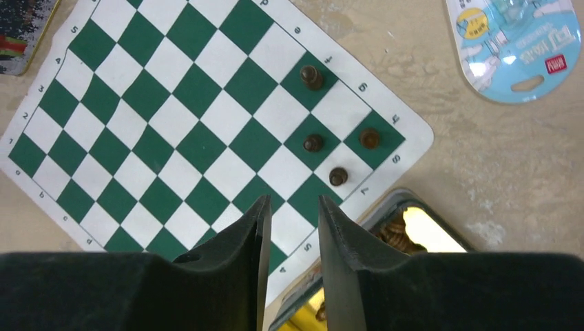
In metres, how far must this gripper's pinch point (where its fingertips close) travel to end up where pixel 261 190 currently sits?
0.13

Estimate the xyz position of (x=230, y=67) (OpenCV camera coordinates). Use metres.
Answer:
(-0.060, -0.091, 0.266)

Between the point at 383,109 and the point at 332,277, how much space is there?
18.9 cm

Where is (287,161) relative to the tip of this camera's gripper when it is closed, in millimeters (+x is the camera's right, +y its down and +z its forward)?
(-7, -24, 119)

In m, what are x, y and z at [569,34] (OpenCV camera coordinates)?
(0.196, -0.098, 0.214)

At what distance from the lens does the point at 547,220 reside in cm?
23.7

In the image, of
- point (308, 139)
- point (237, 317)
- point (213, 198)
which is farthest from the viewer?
point (213, 198)

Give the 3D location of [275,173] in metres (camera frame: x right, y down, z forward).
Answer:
(-0.020, 0.003, 0.272)

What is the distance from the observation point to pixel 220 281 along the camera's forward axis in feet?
0.17

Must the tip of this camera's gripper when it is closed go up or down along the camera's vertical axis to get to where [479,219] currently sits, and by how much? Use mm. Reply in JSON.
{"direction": "down", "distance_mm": 26}

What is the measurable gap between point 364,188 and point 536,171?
0.13 m

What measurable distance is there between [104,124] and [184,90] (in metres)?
0.10

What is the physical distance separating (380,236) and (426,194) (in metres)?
0.05

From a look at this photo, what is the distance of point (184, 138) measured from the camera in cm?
28.4

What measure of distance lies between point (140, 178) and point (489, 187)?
32.1 centimetres

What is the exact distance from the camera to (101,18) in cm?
28.2

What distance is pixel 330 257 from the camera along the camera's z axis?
9.2cm

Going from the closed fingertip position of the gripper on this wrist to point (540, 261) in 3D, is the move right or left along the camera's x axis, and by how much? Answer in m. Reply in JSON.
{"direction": "right", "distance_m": 0.029}

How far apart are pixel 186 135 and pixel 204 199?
63mm

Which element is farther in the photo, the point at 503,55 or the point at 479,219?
the point at 479,219

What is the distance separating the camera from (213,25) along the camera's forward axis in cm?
26.3

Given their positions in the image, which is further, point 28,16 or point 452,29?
point 28,16

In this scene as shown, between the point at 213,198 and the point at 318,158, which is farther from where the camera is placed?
the point at 213,198

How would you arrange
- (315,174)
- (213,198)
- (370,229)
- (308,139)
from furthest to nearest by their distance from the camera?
(213,198) > (315,174) > (308,139) > (370,229)

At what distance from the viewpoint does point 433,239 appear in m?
0.25

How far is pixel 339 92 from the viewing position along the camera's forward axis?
25.1cm

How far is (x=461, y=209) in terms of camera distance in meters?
0.25
